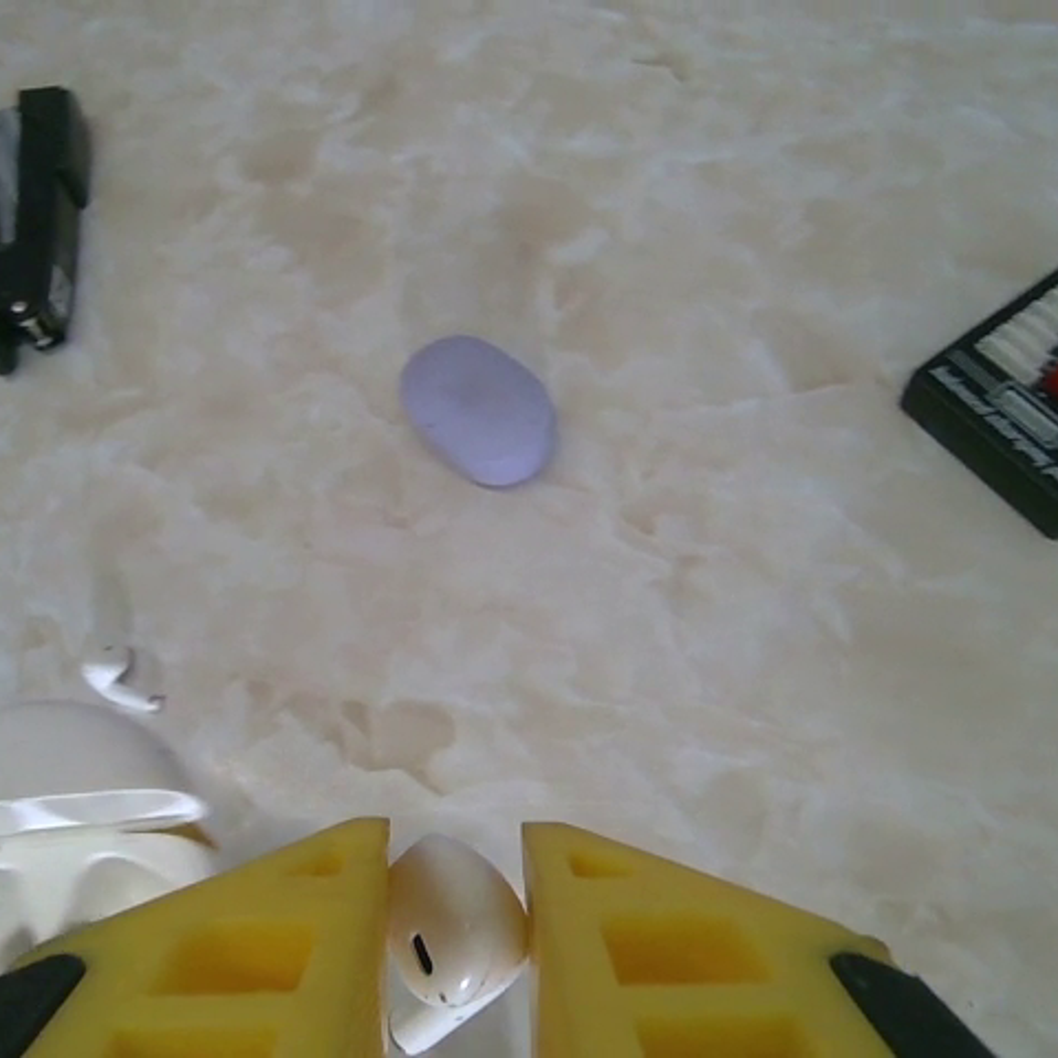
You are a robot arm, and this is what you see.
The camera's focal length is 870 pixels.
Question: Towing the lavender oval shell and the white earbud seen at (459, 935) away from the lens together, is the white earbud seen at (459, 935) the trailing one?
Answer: Yes.

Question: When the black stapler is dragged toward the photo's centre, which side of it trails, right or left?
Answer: Left.

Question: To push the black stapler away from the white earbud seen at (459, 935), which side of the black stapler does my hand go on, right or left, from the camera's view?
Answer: Right.

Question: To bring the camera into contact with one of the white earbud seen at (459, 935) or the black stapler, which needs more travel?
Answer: The black stapler.

